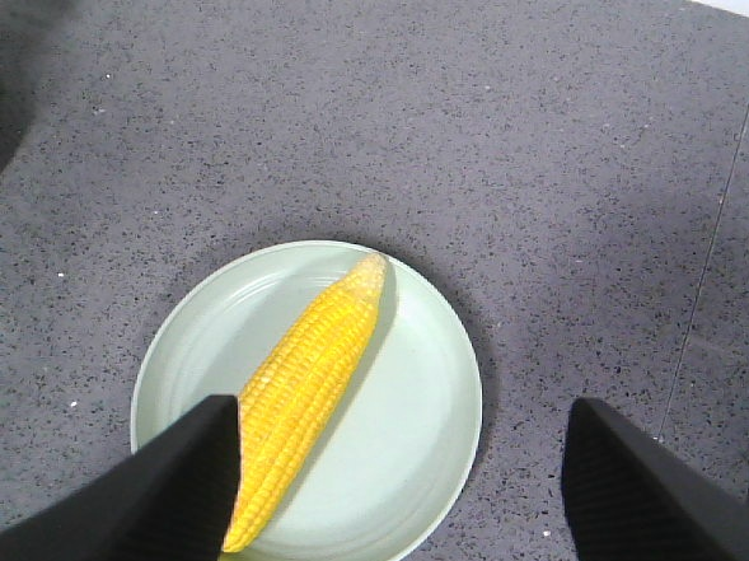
<question>whats the distance to the white plate seen at (385, 471) from the gripper fingers
[inches] A rough figure will do. Write numbers in words.</question>
<answer>Nine inches</answer>
